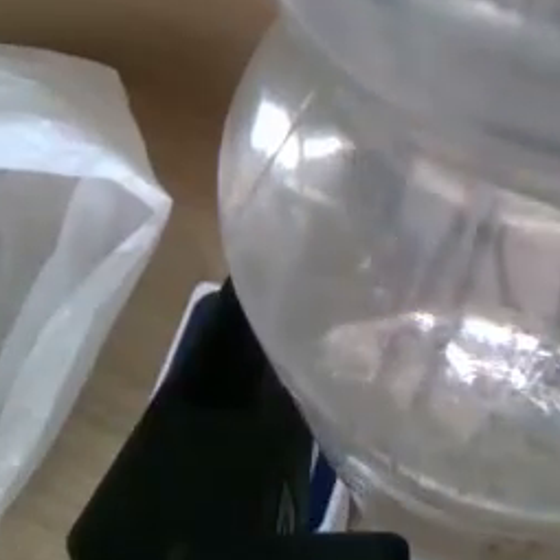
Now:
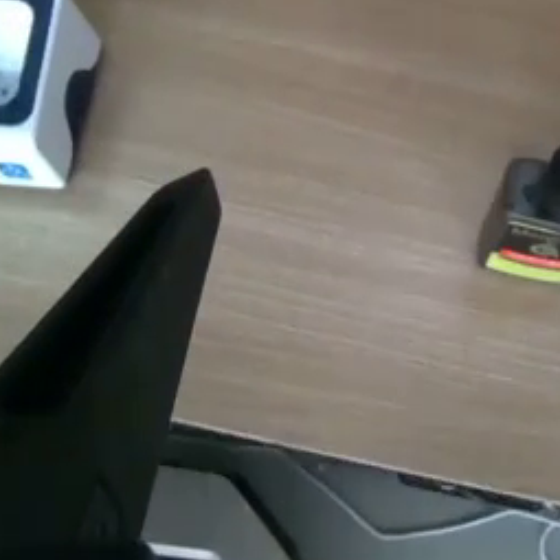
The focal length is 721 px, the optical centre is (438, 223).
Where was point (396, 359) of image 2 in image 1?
out of view
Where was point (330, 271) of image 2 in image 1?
out of view
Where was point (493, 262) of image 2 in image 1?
out of view
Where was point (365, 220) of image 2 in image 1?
out of view
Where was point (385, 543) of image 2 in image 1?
out of view
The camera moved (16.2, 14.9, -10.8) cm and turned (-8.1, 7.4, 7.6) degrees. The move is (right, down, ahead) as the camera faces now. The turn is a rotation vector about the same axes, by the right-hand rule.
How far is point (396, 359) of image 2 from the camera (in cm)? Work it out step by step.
Same point in image 1: out of view, so can't triangulate
Depth ≈ 44.0 cm
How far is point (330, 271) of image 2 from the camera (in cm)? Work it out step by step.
Same point in image 1: out of view, so can't triangulate
Depth ≈ 45.5 cm
